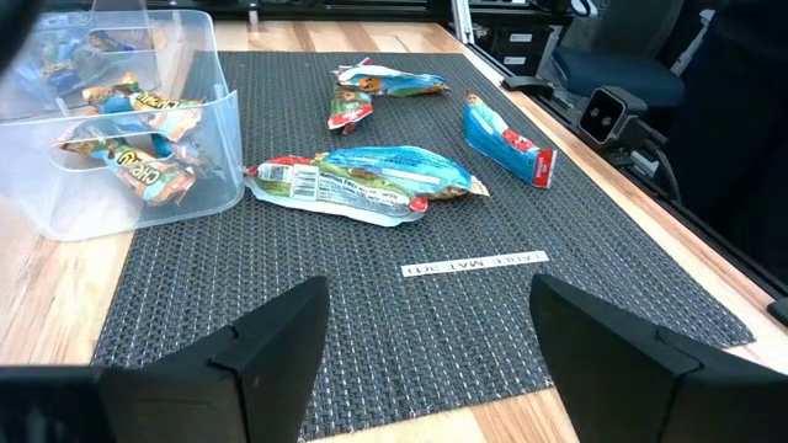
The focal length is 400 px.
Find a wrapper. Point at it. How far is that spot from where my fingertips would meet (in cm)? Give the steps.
Where the fingertips would meet: pixel (433, 295), depth ≈ 11.0 cm
Wrapper: pixel (530, 160), depth ≈ 33.1 cm
Forward = object depth - fingertip depth = 33.1 - 11.0 = 22.1 cm
Right of the fingertips ≈ 10.1 cm
Down from the fingertips ≈ -7.3 cm
Distance = √(forward² + right² + down²) = √(22.1² + 10.1² + (-7.3)²) = 25.4 cm
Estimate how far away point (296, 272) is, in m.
0.246
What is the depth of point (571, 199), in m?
0.333
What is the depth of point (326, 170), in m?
0.283
